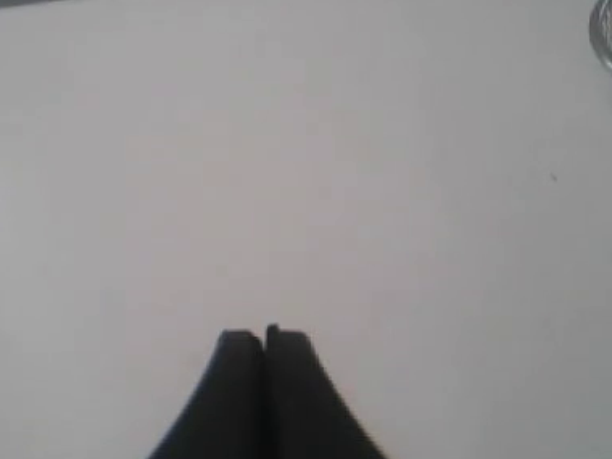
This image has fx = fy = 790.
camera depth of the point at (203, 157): 47.8 cm.
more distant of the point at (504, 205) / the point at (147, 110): The point at (147, 110).
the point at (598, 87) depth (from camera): 49.6 cm.
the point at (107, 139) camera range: 50.8 cm.
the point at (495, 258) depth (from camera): 38.3 cm.
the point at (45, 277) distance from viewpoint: 40.4 cm.
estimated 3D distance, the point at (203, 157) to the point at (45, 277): 12.4 cm.
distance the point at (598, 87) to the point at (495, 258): 17.5 cm.
